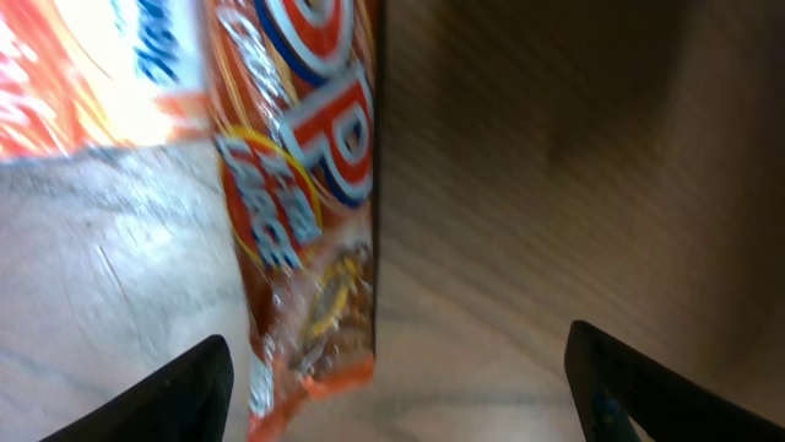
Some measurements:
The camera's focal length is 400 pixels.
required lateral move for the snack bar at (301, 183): Left
